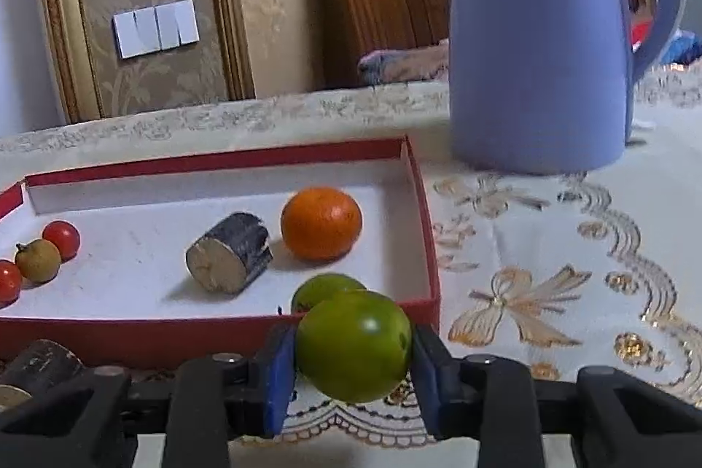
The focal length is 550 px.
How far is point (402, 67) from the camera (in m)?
1.160
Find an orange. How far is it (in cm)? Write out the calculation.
Pixel: (321, 221)
Opposite edges: (281, 223), (361, 223)
Apparent span = 361 - 281 = 80 px
Actual span ≈ 4.4 cm
Depth = focal length · actual span / apparent span = 550 · 4.4 / 80 = 30.2 cm
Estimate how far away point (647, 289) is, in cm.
24.1
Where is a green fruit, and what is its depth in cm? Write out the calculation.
Pixel: (353, 340)
Opposite edges: (344, 402), (360, 290)
Apparent span = √((360 - 344)² + (402 - 290)²) = 113 px
Actual span ≈ 2.9 cm
Depth = focal length · actual span / apparent span = 550 · 2.9 / 113 = 14.1 cm
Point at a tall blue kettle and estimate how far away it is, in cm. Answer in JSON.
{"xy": [544, 67], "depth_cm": 36.3}
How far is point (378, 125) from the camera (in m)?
0.528
